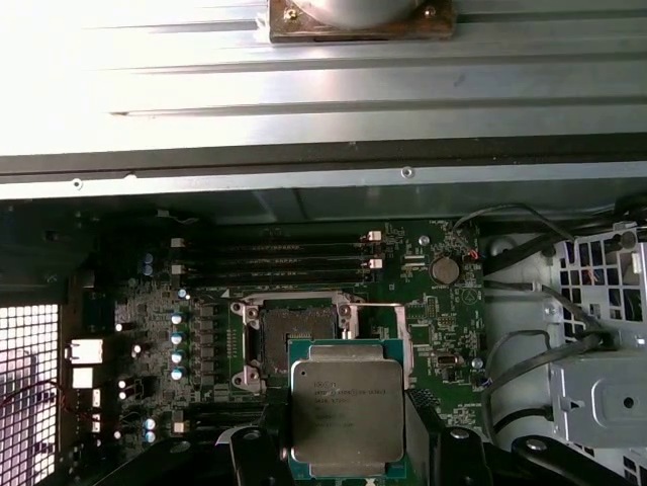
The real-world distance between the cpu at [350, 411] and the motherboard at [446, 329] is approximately 17.6 centimeters.
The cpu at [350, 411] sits 15.0 centimeters from the camera.
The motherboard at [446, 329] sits 30.4 centimeters from the camera.
